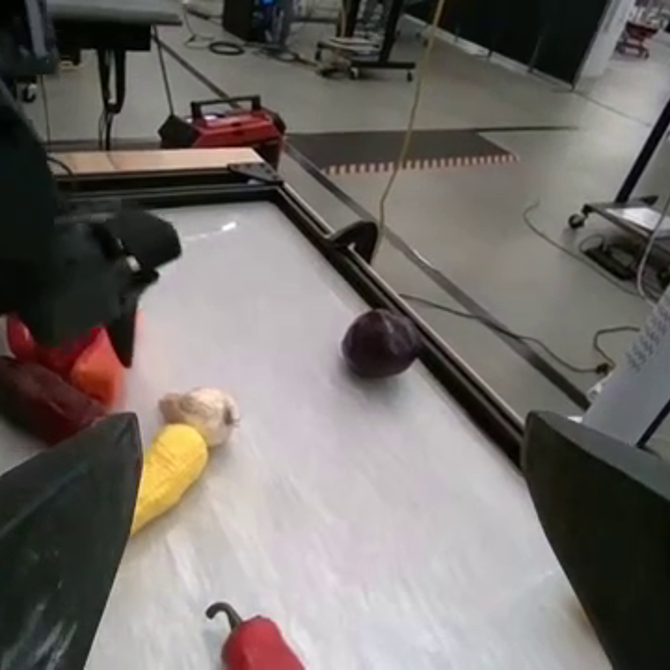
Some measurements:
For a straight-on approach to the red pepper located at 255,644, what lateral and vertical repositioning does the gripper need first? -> Getting the TCP in line with the red pepper located at 255,644 takes 2.3 cm left and 20.7 cm down.
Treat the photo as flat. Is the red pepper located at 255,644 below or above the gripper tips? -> In the photo, the red pepper located at 255,644 is below the gripper tips.
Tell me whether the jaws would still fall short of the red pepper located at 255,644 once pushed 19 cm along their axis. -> Nope
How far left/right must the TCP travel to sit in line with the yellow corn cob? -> I need to move sideways to line up with the yellow corn cob, and the move is 7.8 cm left.
